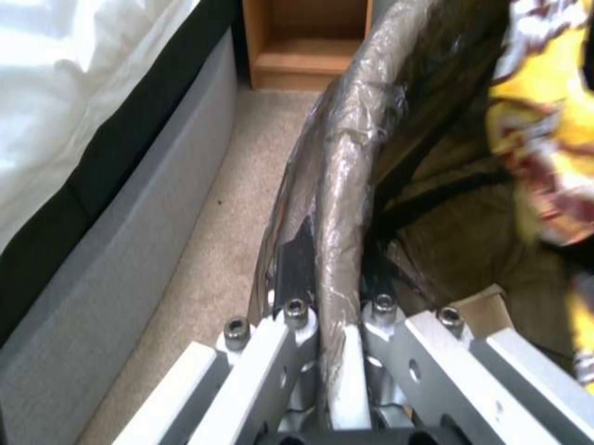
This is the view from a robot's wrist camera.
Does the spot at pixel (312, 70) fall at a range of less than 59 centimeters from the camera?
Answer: Nope.
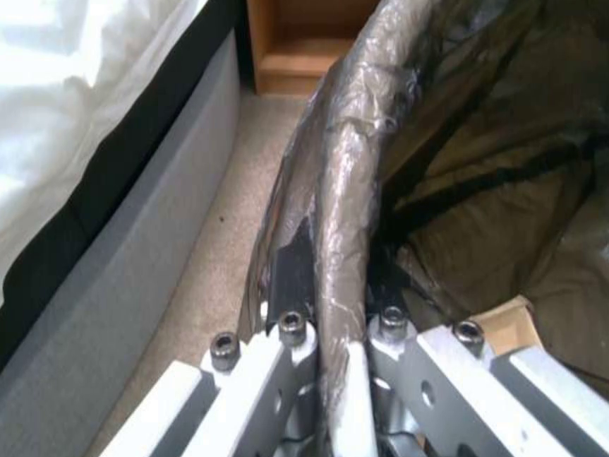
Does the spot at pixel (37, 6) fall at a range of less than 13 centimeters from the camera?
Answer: Nope.
